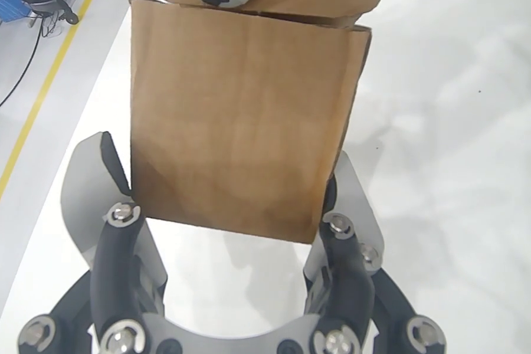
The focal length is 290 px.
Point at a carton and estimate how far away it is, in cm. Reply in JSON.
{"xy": [243, 98], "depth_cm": 10.0}
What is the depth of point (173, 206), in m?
0.12
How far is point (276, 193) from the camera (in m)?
0.11
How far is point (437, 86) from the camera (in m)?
0.19
